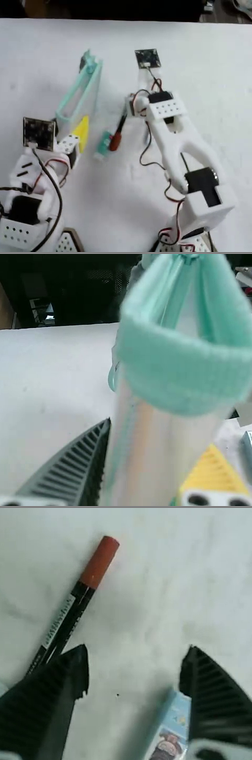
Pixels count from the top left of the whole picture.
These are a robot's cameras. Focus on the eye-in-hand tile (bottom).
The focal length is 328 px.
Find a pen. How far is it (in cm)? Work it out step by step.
Pixel: (76, 601)
Endpoints: (63, 603), (82, 613)
Span in pixels = sqrt((82 - 63)**2 + (613 - 603)**2) = 21 px
Physical span ~ 1.1 cm
Depth = focal length * physical span / span in pixels = 328 * 1.1 / 21 = 17.2 cm
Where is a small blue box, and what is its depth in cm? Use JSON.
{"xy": [165, 745], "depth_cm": 14.4}
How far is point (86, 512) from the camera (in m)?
0.166
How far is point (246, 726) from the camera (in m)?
0.088
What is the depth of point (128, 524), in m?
0.165
